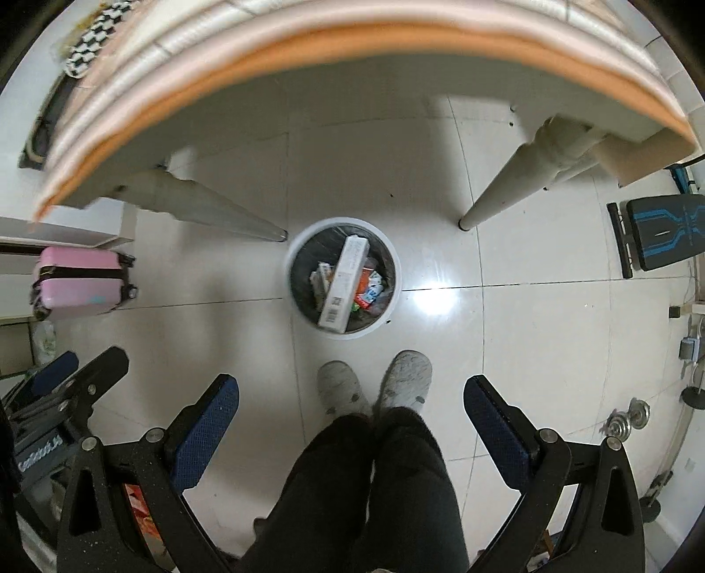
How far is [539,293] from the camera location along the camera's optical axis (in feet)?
1.839

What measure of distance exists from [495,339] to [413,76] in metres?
0.776

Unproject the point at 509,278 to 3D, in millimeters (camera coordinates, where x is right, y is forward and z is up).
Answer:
(382, 571, 50)

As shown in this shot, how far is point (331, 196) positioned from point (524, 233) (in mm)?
492

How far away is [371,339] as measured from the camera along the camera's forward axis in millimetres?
630

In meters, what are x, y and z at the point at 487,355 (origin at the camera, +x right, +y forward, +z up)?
(0.332, 0.587, -0.136)

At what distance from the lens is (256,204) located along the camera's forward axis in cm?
65.9

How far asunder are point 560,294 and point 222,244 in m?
0.917

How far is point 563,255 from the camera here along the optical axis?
54.4 cm

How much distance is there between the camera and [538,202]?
21.55 inches

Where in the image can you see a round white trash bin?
[293, 258]

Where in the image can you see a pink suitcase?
[79,281]

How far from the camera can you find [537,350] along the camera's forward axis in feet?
1.853

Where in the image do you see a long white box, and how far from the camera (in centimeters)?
(344, 281), 54.5 centimeters

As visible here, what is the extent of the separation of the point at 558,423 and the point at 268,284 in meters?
0.914

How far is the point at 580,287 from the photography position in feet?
1.768

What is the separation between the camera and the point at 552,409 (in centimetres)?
55.8
